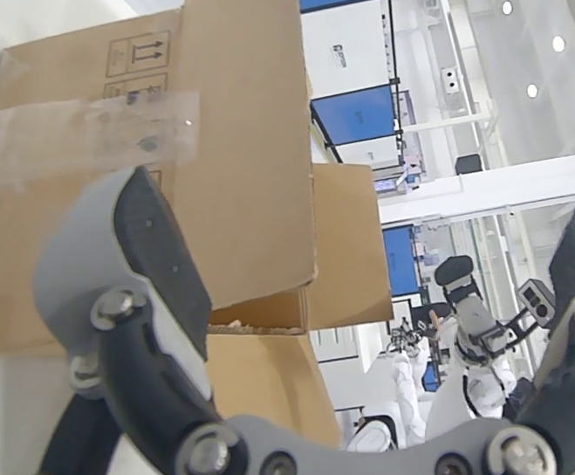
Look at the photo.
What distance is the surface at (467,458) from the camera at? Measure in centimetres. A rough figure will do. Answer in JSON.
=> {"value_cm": 6}
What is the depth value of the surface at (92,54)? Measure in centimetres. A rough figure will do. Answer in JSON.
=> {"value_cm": 33}
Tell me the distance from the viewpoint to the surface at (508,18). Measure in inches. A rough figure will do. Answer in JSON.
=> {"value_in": 224}
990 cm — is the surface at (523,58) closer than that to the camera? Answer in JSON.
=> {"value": true}
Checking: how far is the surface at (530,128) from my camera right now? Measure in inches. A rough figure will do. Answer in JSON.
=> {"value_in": 223}
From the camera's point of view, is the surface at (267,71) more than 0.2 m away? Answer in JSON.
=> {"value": true}
